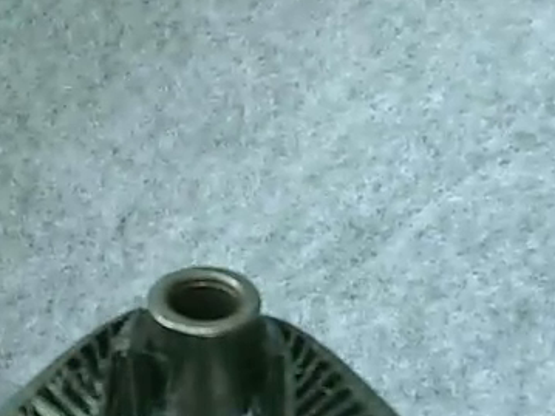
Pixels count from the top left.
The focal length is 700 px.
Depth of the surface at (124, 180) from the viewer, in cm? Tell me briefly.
About 23.4 cm.
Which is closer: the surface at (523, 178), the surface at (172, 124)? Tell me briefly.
The surface at (523, 178) is closest.
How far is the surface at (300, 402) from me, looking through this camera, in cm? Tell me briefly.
Roughly 10.3 cm.
